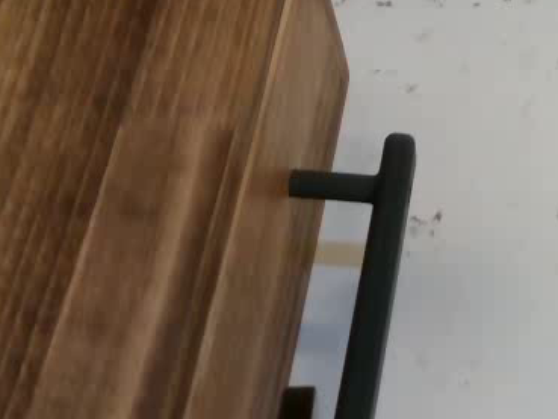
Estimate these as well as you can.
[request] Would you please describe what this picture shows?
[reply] A close-up of a brown wooden piece with a black bar handle attached to its edge, against a pale, speckled background.
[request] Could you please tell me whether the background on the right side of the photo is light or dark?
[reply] Mostly light
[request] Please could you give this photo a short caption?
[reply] Black bar handle on brown wood
[request] How much distance separates the camera from the handle located at (371, 312)? Give it in millimetres. Return JSON.
[reply] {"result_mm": 378}
